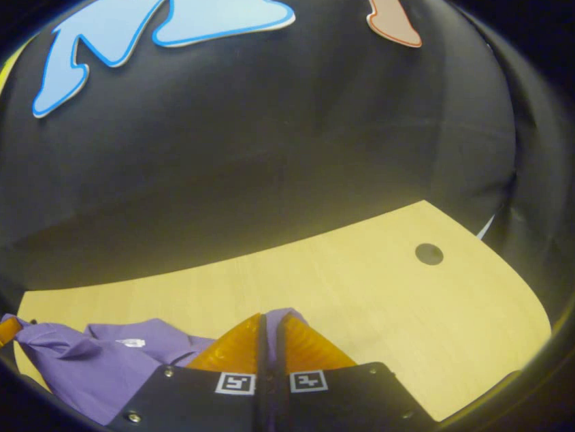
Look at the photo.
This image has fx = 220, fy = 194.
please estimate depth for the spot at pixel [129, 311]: 24.7 centimetres
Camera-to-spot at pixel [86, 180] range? 18.7 centimetres
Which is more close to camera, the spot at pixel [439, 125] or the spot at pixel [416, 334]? the spot at pixel [416, 334]
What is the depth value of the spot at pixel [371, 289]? 26.1 centimetres
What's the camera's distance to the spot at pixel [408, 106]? 27.1 centimetres
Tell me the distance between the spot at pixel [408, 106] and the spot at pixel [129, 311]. 57.8 centimetres
